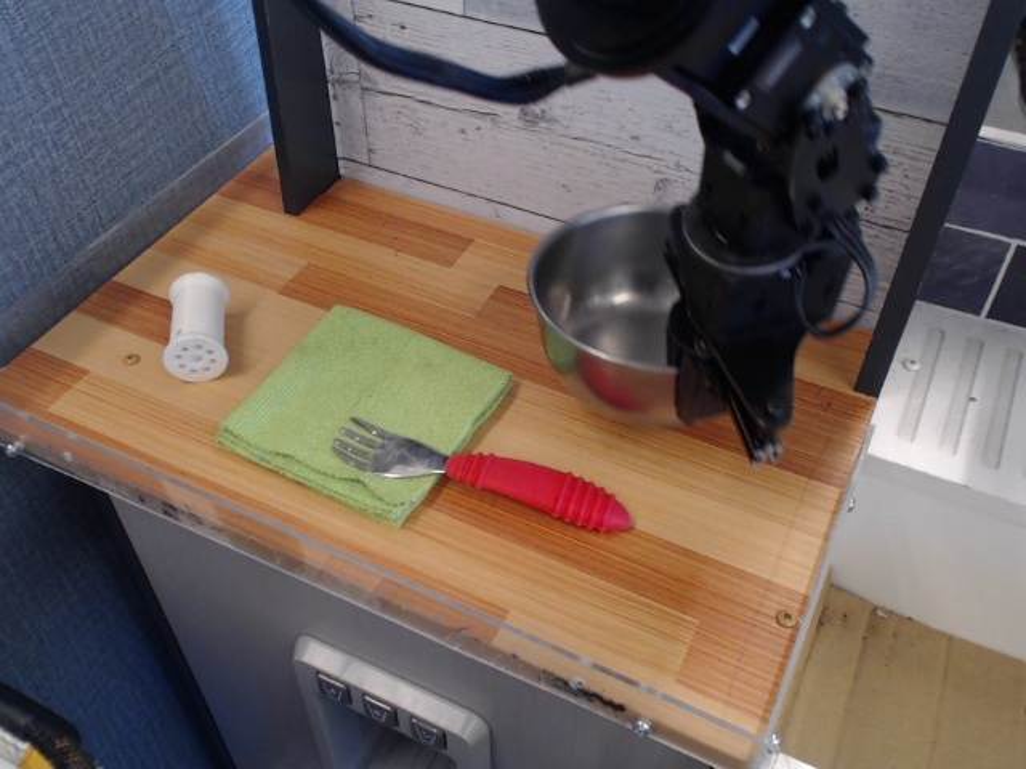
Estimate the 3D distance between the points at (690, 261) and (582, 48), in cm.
15.2
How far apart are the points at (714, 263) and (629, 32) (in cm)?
12.6
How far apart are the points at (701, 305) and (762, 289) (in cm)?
2.7
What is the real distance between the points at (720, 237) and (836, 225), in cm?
3.4
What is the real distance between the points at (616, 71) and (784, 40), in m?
0.048
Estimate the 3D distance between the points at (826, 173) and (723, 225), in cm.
3.3
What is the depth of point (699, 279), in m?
0.334
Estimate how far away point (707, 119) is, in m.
0.290
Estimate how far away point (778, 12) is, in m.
0.220
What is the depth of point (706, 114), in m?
0.287
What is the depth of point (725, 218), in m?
0.298
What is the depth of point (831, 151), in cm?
25.8
